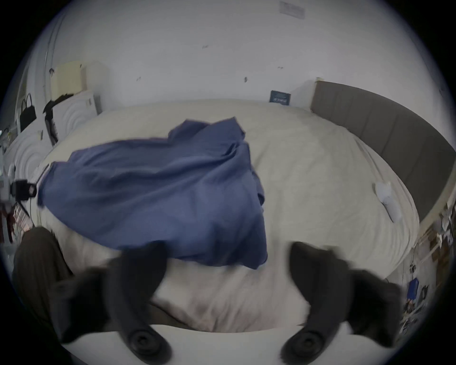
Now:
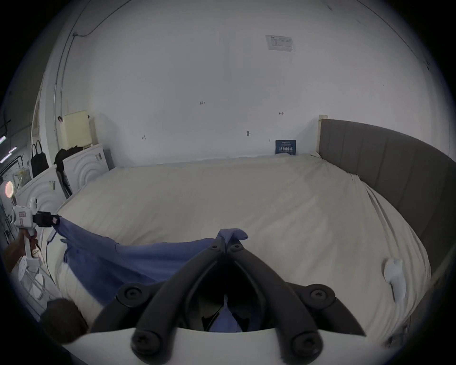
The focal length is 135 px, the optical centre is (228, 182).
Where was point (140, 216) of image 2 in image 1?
[139, 128]
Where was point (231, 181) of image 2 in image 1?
[230, 108]
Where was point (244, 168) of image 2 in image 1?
[241, 104]
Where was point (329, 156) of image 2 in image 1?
[320, 111]
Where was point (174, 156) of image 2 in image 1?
[169, 97]
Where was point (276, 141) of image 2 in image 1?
[272, 91]
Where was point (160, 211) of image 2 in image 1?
[161, 122]
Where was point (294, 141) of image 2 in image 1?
[289, 95]
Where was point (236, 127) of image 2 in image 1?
[235, 73]
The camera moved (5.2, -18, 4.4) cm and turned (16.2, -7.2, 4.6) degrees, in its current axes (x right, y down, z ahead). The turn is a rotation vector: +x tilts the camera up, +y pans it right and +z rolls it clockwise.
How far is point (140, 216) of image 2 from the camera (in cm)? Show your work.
Same point in image 1: (139, 128)
Lens distortion: too large to triangulate
Depth by eye: about 43.2 cm
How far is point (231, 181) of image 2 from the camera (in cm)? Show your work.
Same point in image 1: (230, 108)
Lens distortion: too large to triangulate
Depth by eye: about 62.2 cm
